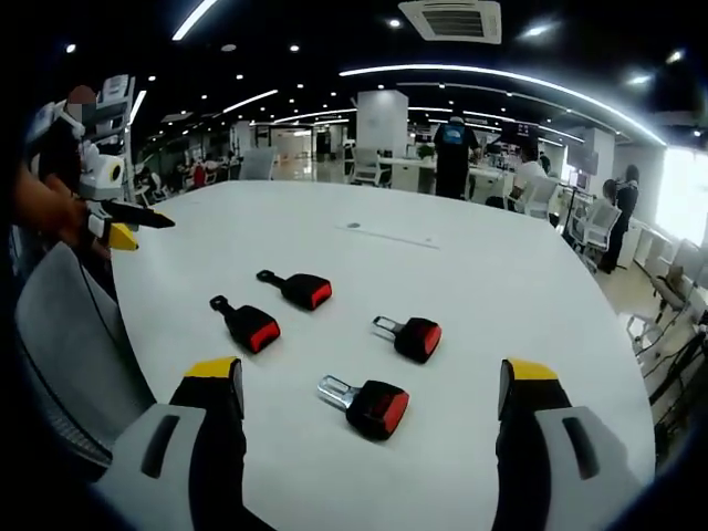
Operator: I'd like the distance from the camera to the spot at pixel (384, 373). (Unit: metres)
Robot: About 0.247 m.
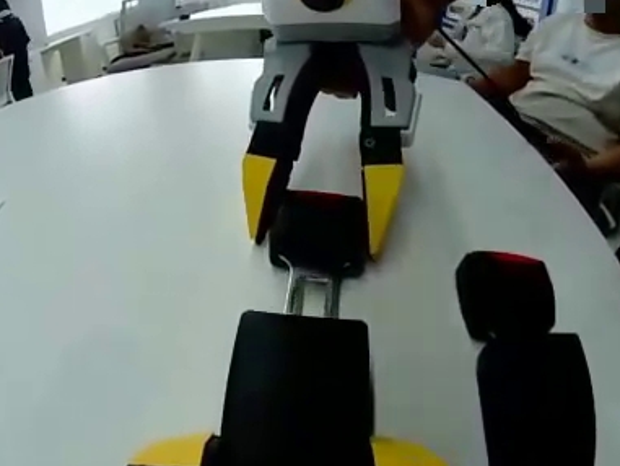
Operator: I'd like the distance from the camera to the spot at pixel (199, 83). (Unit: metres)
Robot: About 0.455 m.
